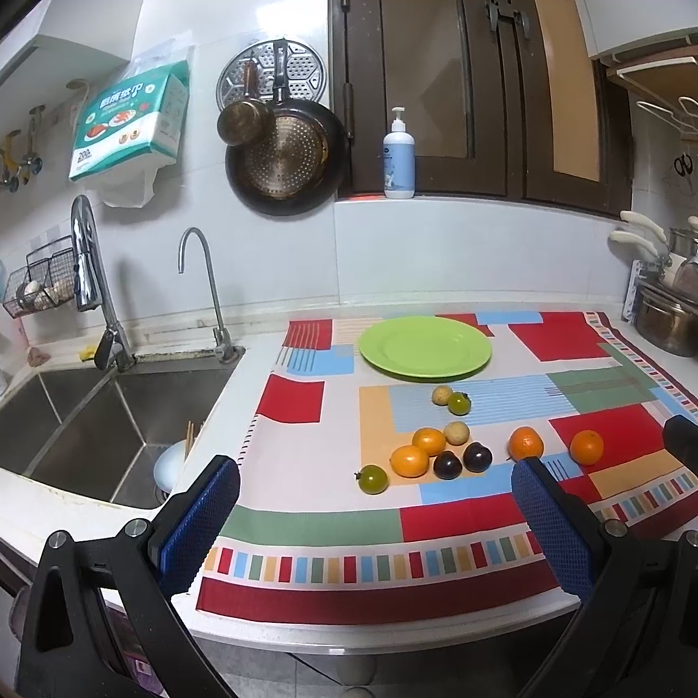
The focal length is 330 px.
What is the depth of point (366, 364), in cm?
51.7
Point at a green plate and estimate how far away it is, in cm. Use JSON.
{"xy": [422, 345], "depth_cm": 56.0}
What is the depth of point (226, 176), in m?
0.503
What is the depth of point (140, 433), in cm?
61.9
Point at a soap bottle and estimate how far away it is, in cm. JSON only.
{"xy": [399, 146], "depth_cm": 50.6}
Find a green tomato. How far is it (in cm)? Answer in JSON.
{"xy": [372, 478], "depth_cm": 29.3}
